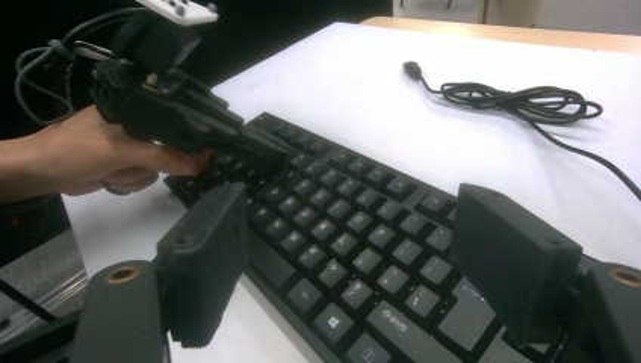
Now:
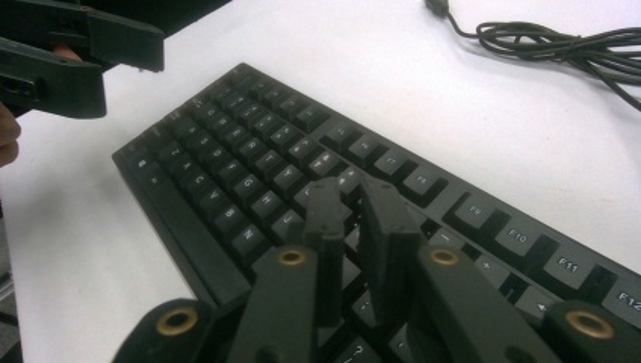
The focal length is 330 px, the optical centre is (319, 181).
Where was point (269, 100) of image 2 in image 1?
[288, 137]
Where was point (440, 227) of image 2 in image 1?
[411, 212]
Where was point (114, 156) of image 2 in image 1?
[165, 180]
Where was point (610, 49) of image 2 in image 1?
[530, 100]
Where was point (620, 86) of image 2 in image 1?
[538, 125]
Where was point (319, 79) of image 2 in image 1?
[324, 124]
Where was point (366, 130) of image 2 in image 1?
[361, 156]
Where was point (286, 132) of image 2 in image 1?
[301, 158]
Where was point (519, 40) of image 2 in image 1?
[471, 94]
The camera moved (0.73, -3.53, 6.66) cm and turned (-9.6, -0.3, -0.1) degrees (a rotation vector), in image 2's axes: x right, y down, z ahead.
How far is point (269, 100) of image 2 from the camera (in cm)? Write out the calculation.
Match in image 1: (288, 137)
Lens distortion: small
Without the rotation = (288, 137) rotated by (9.6, 0.3, 0.1) degrees = (289, 79)
Shift in y = 79 − 100 = -21 px
Pixels from centre = 79 − 181 = -102 px
Depth = (focal length × move down − pixels from centre × move ahead) / shift = (330 × (-3.53) − (-102) × 6.66) / (-21) = (-1164.9 − (-679.32)) / (-21) = -485.58 / (-21) = 23.1 cm
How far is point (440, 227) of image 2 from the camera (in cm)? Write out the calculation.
Match in image 1: (411, 212)
Lens distortion: small
Without the rotation = (411, 212) rotated by (9.6, 0.3, 0.1) degrees = (413, 157)
Shift in y = 157 − 227 = -70 px
Pixels from centre = 157 − 181 = -24 px
Depth = (focal length × move down − pixels from centre × move ahead) / shift = (330 × (-3.53) − (-24) × 6.66) / (-70) = (-1164.9 − (-159.84)) / (-70) = -1005.06 / (-70) = 14.4 cm
